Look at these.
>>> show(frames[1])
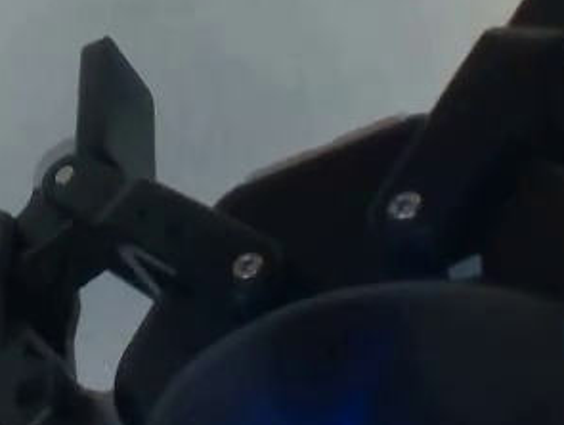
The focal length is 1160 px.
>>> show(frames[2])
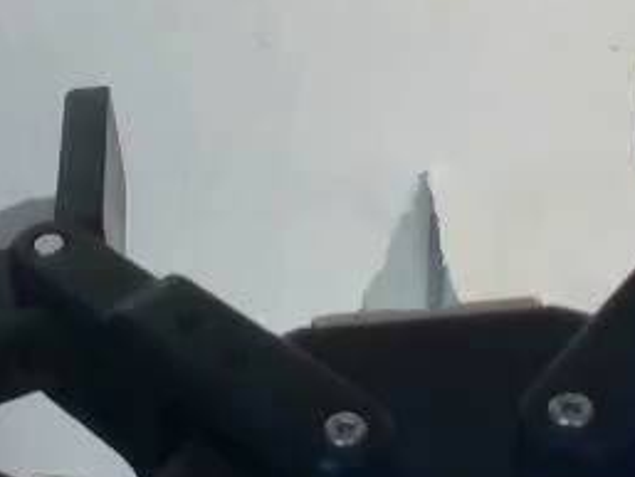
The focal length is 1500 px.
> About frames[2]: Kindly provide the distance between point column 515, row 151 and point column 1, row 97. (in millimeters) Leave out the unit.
235
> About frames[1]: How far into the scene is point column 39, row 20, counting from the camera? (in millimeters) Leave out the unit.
430
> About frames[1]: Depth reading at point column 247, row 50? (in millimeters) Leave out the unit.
443
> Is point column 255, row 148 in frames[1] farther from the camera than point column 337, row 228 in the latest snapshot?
No
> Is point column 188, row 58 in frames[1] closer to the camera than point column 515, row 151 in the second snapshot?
Yes
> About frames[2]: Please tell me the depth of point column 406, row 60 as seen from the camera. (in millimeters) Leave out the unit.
663
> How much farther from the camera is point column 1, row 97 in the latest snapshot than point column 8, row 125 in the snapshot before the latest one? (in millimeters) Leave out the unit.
201
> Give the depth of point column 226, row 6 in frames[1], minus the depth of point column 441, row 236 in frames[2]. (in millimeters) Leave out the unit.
-295
